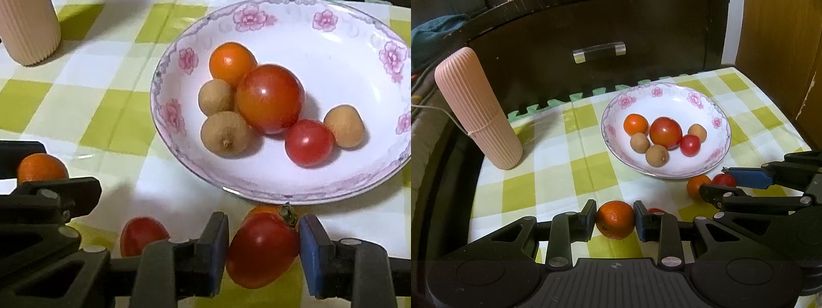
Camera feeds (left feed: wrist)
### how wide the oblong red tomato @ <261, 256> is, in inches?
0.9

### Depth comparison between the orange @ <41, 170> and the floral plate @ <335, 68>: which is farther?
floral plate

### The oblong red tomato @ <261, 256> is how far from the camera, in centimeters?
13.5

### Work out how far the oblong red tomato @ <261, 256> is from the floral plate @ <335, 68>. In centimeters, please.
18.9

